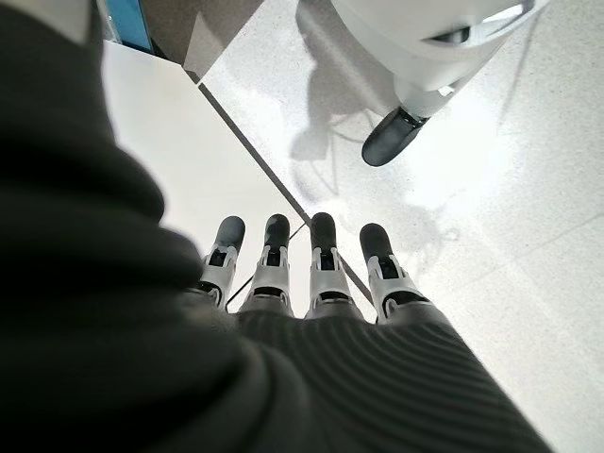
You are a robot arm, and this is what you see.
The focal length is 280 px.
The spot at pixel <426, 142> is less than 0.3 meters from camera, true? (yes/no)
No.
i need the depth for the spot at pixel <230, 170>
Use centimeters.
Roughly 45.4 centimeters from the viewpoint.
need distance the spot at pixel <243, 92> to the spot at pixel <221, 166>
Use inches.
Around 9.3 inches.
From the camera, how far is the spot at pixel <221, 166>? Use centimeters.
Roughly 44.1 centimeters from the viewpoint.
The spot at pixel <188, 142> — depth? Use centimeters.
Somewhere near 41.3 centimeters.
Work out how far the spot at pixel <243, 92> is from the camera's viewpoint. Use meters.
It's roughly 0.587 meters from the lens.
